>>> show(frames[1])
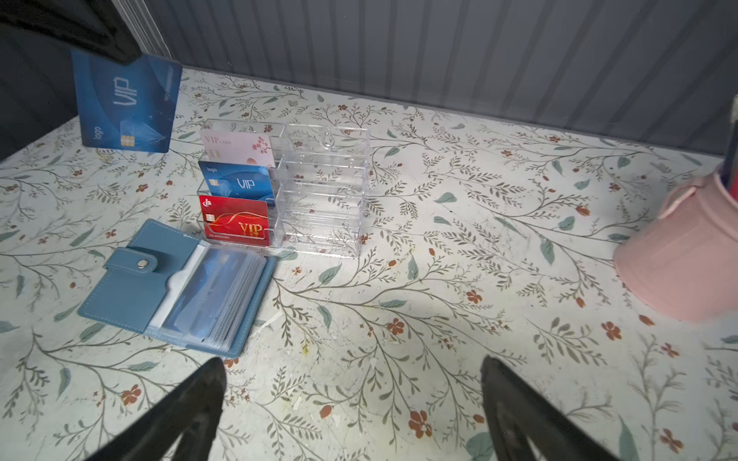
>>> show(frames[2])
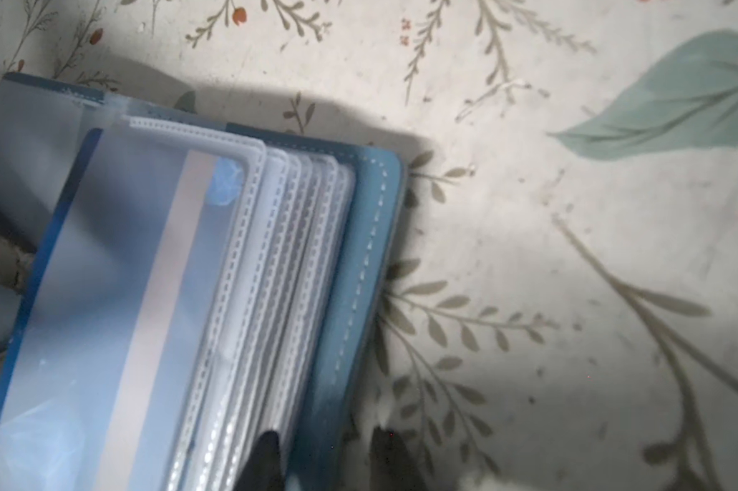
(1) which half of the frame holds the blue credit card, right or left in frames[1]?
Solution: left
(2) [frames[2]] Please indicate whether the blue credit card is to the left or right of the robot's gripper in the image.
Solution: left
